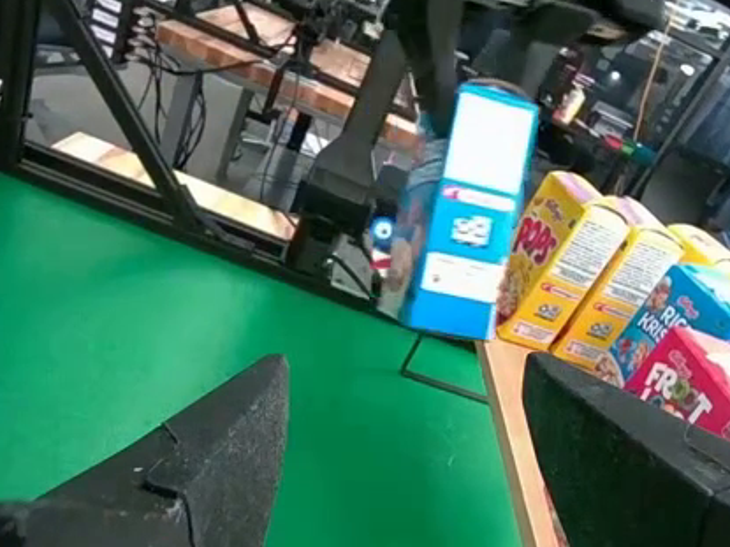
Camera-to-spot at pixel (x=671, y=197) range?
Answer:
approximately 4.819 m
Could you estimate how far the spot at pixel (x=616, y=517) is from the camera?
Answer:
approximately 0.076 m
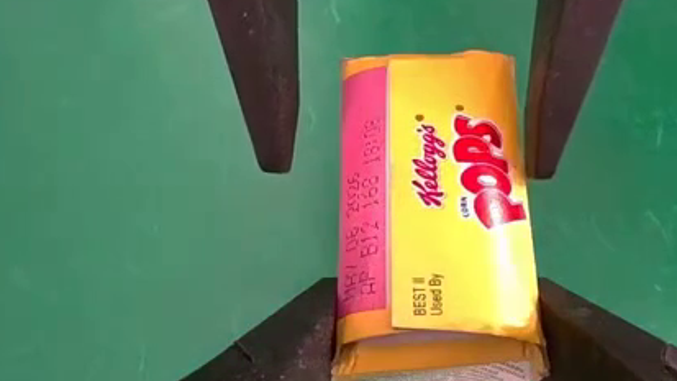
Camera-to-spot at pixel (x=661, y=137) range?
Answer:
approximately 0.274 m
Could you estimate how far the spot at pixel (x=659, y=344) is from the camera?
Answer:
approximately 0.070 m
